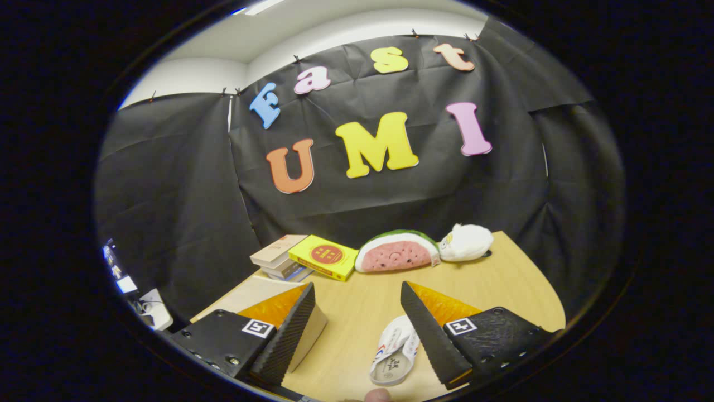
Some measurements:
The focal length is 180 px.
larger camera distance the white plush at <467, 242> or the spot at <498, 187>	spot at <498, 187>
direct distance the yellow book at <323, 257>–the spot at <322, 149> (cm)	59.4
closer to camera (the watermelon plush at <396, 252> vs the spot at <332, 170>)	watermelon plush at <396, 252>
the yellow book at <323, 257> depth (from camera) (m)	0.654
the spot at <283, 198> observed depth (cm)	99.0
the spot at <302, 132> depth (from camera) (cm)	87.5
